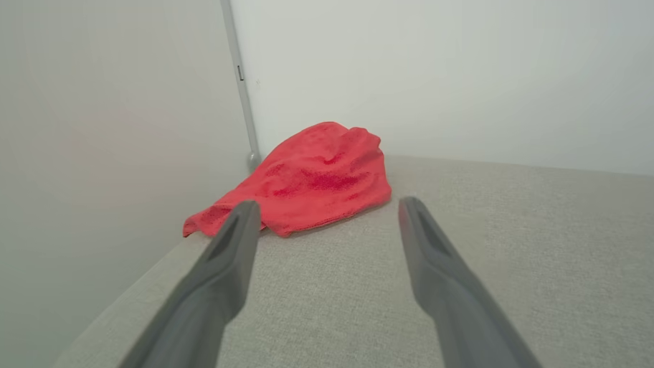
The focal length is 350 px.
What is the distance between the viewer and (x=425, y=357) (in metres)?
0.24

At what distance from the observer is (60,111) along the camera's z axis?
0.51m

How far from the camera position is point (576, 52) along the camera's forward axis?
0.57 meters

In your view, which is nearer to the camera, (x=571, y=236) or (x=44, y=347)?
(x=571, y=236)

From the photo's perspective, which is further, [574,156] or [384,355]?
[574,156]

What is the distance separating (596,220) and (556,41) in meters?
0.39

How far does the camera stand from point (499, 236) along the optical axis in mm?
331

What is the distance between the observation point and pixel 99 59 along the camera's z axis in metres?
0.56

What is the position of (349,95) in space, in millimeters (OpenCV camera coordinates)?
(50, -198, 784)

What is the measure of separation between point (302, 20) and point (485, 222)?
600 mm

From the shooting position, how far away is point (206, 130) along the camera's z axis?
78.2 centimetres

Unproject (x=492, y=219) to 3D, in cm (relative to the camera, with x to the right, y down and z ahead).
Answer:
(17.2, 3.6, 35.7)

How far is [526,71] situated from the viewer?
61.5 centimetres

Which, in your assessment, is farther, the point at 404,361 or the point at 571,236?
the point at 571,236

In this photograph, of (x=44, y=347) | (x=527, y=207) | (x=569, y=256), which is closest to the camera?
(x=569, y=256)

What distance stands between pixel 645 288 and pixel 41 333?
0.72 meters

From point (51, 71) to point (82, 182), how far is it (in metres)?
0.17

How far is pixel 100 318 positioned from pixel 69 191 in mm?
271

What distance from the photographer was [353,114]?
800 mm

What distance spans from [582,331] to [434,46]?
22.43 inches

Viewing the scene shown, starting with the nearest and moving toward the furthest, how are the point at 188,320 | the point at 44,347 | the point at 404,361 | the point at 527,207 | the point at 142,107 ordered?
the point at 188,320 → the point at 404,361 → the point at 527,207 → the point at 44,347 → the point at 142,107

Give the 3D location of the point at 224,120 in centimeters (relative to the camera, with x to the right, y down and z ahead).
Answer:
(-23.7, -14.9, 82.9)

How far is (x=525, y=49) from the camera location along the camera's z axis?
602 millimetres
